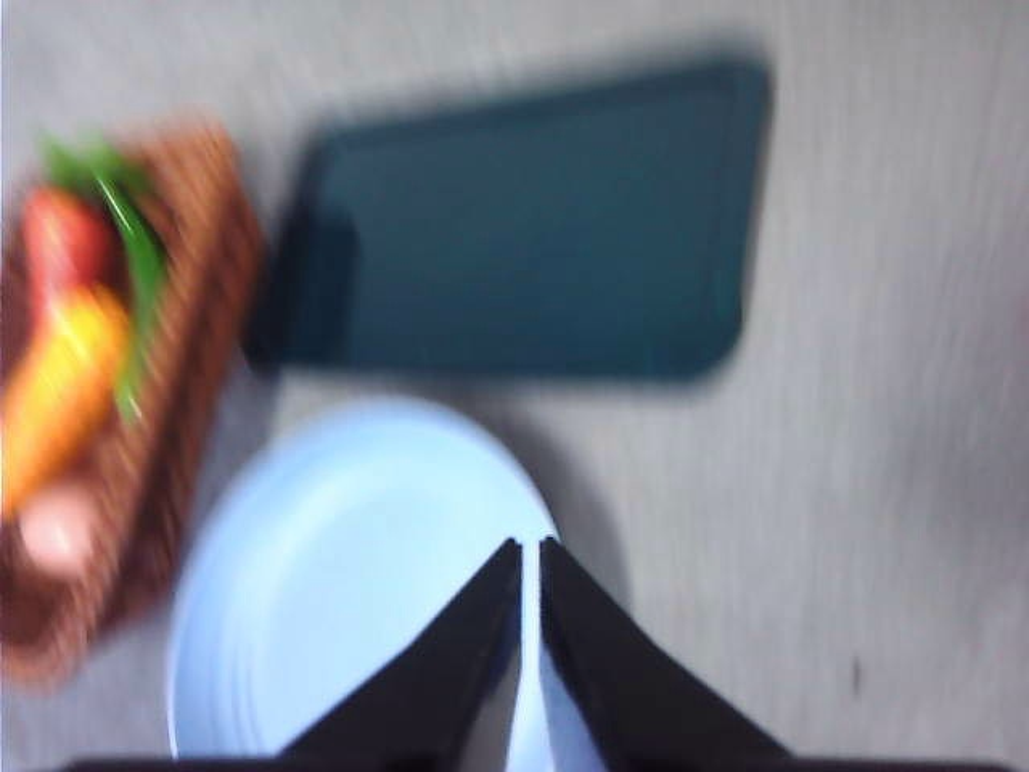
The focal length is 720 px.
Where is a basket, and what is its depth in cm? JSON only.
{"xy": [140, 465], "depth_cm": 33.8}
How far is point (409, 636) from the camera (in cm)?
29.7
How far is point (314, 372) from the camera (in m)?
0.37
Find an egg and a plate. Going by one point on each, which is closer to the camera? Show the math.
Egg: at (58, 521), depth: about 37.4 cm
Plate: at (356, 526), depth: about 32.6 cm
Comparison: 32.6 < 37.4
Closer to the camera: plate
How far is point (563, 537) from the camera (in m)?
0.28
